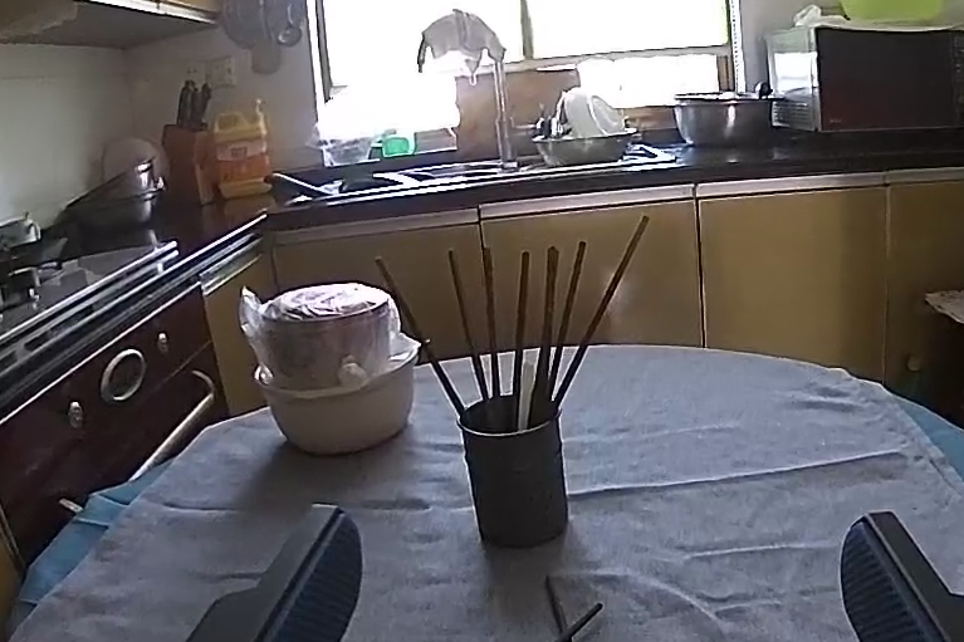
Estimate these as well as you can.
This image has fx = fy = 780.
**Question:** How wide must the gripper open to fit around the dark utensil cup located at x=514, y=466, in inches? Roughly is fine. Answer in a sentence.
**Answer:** The width across the dark utensil cup located at x=514, y=466 works out to 3 inches.

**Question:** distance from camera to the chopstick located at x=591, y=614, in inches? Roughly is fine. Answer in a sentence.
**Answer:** Measured from the camera, the chopstick located at x=591, y=614 is 19 inches away.

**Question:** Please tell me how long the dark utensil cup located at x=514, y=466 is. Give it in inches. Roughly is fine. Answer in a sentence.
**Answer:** The true length of the dark utensil cup located at x=514, y=466, not its pixel size, is 5 inches.

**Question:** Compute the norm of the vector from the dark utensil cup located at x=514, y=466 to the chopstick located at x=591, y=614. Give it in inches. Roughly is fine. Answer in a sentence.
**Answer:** The segment joining the dark utensil cup located at x=514, y=466 and the chopstick located at x=591, y=614 has a length of 5 inches.

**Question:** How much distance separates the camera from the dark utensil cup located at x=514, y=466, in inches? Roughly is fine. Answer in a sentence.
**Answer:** Relative to the camera, the dark utensil cup located at x=514, y=466 sits at a depth of 23 inches.

